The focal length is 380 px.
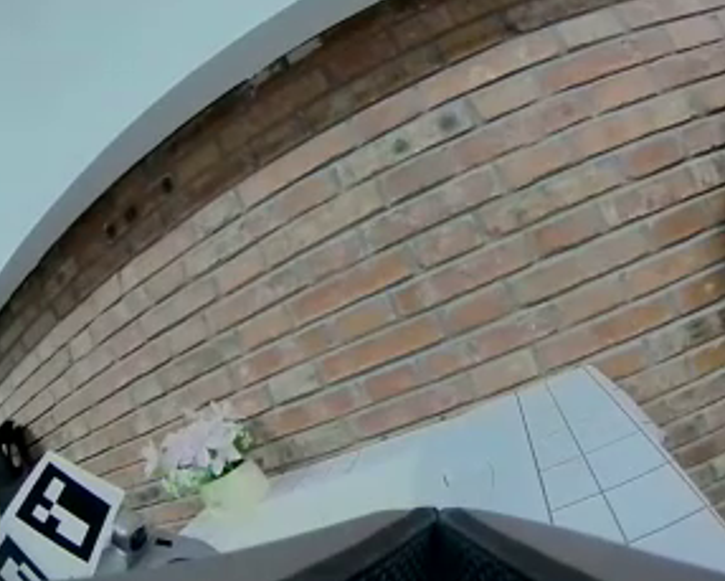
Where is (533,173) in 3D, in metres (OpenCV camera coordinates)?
(0.262, -0.188, 0.551)

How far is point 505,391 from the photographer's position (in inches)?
23.31

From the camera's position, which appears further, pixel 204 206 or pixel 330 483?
pixel 204 206

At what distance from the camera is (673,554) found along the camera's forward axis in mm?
168

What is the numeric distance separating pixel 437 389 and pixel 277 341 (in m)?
0.307

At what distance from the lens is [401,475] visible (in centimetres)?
50.7

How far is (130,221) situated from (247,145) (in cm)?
33.2

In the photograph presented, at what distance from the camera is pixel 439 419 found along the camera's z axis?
63.1 centimetres

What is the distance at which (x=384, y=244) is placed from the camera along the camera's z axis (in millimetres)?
634

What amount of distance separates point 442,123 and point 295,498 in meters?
0.662

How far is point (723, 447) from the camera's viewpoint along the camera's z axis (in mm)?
475

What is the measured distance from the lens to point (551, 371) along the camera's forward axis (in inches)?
22.30

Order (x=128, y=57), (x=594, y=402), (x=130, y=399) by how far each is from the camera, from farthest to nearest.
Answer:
(x=130, y=399), (x=128, y=57), (x=594, y=402)

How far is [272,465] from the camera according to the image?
750 mm

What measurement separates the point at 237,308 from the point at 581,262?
2.031 feet

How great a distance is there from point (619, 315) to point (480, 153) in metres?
0.346

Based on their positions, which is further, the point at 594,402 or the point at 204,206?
the point at 204,206

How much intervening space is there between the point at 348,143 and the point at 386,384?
1.370 feet

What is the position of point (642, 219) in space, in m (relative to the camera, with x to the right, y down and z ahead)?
(0.435, -0.122, 0.503)

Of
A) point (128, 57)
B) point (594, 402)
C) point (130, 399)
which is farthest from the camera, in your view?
point (130, 399)

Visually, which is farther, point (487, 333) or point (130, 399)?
point (130, 399)

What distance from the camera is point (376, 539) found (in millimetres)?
77

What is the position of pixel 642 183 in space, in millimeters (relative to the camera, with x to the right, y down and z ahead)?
(432, -179, 497)
